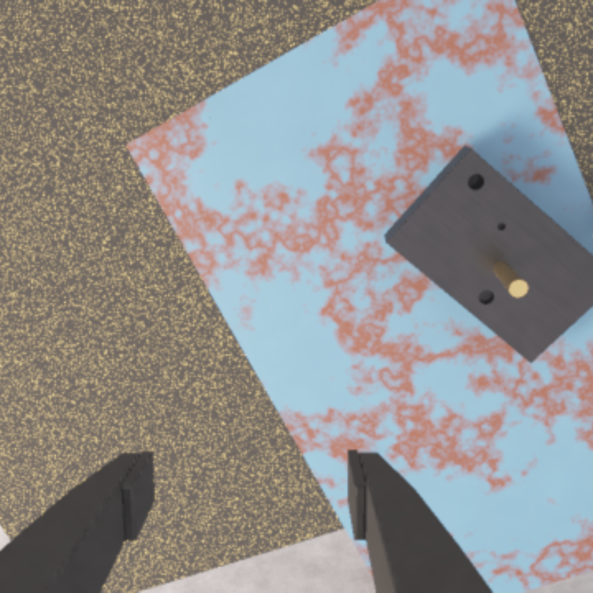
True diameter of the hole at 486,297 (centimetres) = 1.0
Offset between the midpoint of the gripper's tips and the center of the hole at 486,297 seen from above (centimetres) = 12.2
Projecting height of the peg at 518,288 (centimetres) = 4.2
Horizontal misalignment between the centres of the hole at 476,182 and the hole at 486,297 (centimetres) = 7.5
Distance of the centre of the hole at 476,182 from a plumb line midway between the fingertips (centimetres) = 9.7
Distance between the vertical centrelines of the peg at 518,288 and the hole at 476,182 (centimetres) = 5.8
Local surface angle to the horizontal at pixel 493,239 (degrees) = 1
